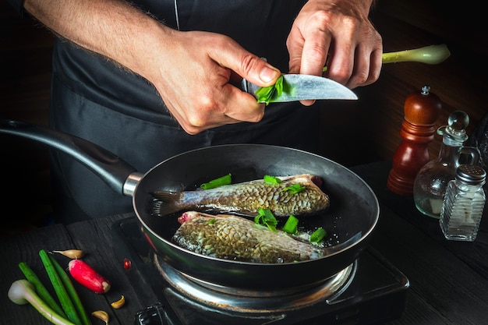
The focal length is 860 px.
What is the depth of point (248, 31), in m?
1.011
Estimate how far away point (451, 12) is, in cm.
110.8
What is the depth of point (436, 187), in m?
0.979
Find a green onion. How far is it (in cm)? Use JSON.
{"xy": [419, 55], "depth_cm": 97.5}
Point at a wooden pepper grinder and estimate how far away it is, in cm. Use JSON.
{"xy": [414, 139], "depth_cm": 101.7}
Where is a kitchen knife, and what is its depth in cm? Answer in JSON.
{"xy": [305, 88], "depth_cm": 83.5}
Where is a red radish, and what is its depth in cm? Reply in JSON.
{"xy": [88, 277], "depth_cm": 84.9}
